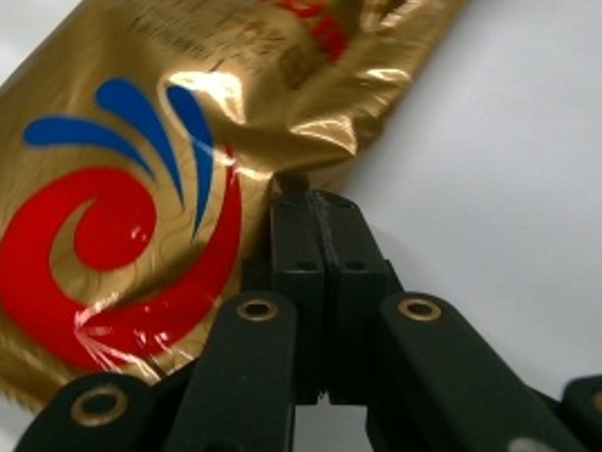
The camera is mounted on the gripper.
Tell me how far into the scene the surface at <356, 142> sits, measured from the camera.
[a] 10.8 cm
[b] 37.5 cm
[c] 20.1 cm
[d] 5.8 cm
a
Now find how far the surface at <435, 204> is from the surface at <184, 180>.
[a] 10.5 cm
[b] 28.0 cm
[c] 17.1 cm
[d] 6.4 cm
d
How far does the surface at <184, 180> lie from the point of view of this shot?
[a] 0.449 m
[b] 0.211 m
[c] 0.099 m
c
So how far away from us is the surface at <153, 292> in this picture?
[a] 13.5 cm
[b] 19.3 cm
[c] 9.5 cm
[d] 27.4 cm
c
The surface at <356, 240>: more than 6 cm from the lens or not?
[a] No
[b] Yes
b
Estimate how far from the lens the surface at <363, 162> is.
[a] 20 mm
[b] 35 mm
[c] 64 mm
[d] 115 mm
d
